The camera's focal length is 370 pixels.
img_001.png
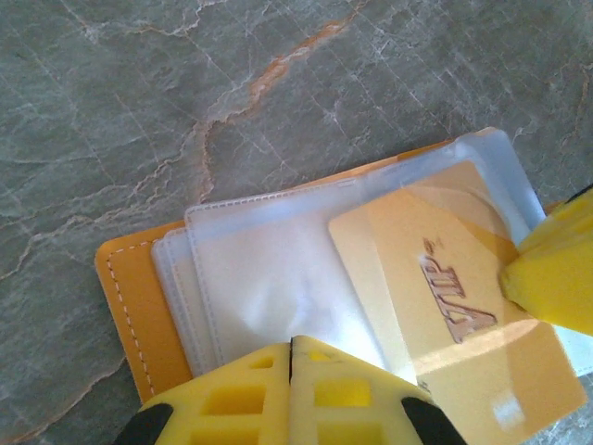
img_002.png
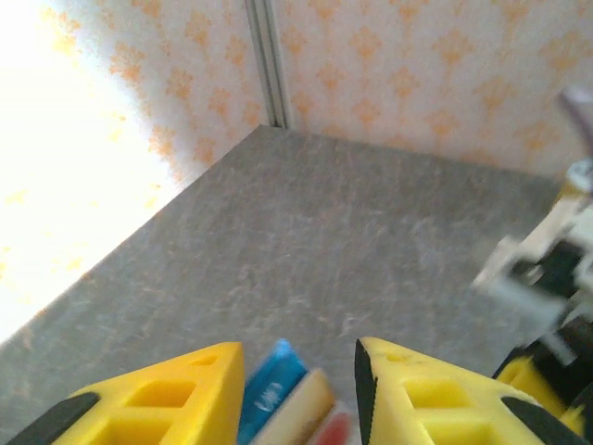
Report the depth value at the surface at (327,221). 53.8cm
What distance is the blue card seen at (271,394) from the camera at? 27.1cm
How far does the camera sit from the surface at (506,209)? 50.4cm
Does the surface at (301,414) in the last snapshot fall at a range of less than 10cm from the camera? no
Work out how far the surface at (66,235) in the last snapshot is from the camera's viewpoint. 49.8cm
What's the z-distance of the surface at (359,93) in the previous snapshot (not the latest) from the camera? 13.8cm
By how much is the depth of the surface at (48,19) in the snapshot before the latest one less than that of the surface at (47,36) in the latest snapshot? 31.7cm
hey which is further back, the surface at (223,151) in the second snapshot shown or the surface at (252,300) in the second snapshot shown the surface at (223,151) in the second snapshot shown
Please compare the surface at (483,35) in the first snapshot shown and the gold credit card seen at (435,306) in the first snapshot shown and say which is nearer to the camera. the gold credit card seen at (435,306) in the first snapshot shown
